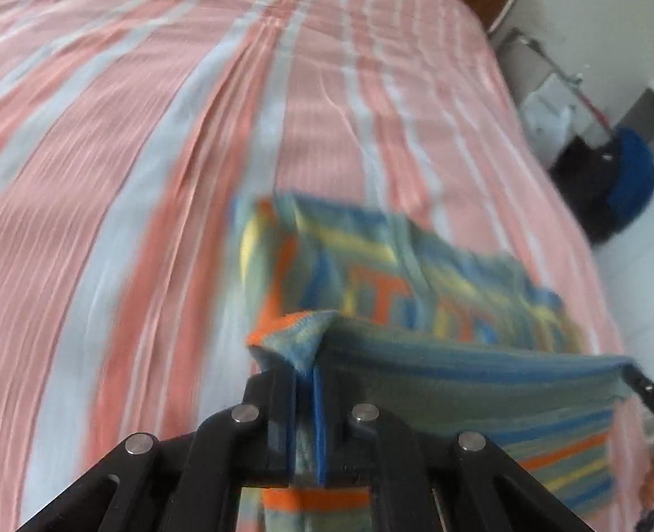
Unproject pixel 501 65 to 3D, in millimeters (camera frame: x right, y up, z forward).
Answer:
(934, 1029, 1412)

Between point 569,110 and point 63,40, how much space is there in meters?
1.893

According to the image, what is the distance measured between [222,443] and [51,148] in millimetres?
287

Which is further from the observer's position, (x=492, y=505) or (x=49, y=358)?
(x=49, y=358)

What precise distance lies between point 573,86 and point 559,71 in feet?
0.363

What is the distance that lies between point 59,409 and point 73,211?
14.0 cm

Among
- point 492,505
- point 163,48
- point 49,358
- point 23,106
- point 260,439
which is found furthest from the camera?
point 163,48

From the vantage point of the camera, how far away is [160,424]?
16.6cm

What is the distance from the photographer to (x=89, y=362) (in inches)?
6.43

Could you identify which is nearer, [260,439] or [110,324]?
[260,439]

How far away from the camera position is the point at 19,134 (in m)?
0.197

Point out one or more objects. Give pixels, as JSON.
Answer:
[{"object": "small striped garment", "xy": [442, 290]}]

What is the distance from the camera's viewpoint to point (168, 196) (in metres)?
0.242

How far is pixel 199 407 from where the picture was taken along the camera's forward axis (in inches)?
7.10

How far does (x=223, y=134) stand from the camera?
303 millimetres

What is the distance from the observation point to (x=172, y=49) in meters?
0.350

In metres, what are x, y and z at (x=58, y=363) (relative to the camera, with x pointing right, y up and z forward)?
(-0.158, -0.059, 0.153)

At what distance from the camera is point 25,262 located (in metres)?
0.165
